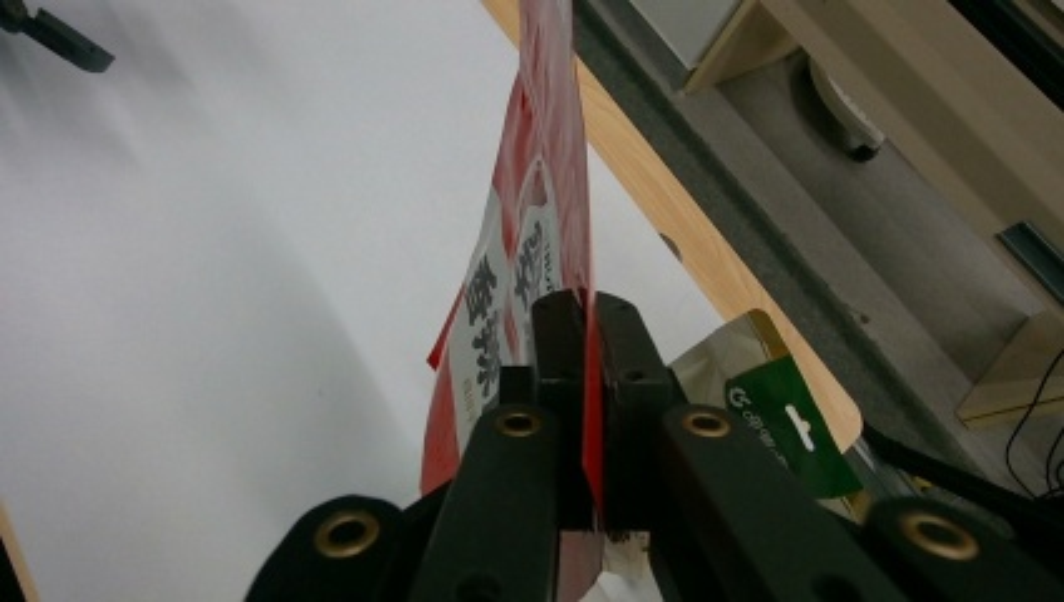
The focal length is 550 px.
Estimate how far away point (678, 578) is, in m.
0.069
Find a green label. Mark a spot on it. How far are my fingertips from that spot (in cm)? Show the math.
Where the fingertips would meet: at (574, 332), depth ~ 11.2 cm
Green label: at (766, 395), depth ~ 28.8 cm
Ahead = object depth - fingertip depth = 28.8 - 11.2 = 17.6 cm
Right of the fingertips ~ 11.6 cm
Down from the fingertips ~ 4.4 cm
Distance = sqrt(ahead**2 + right**2 + down**2) = sqrt(17.6**2 + 11.6**2 + 4.4**2) = 21.5 cm
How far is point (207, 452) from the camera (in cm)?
32.8
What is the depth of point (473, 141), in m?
0.499
